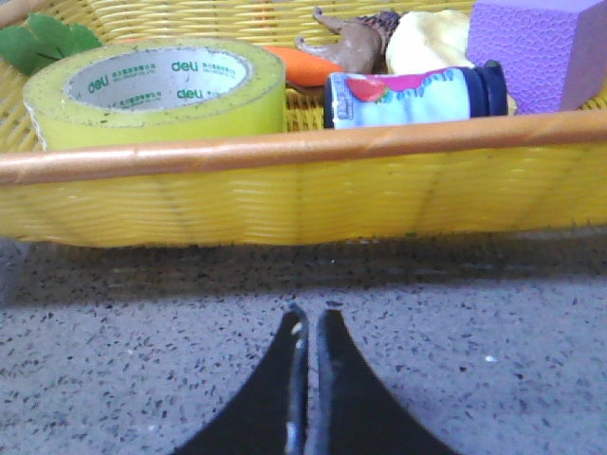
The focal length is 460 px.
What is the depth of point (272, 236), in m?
0.179
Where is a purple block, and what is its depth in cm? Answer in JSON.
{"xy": [536, 48], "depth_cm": 24.9}
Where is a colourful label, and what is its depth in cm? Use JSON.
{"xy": [409, 94], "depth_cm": 20.7}
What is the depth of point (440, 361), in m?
0.155
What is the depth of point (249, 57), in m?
0.227
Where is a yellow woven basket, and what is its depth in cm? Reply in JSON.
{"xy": [285, 203], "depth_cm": 15.6}
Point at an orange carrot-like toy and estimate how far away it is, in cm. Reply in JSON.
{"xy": [303, 64], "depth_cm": 28.9}
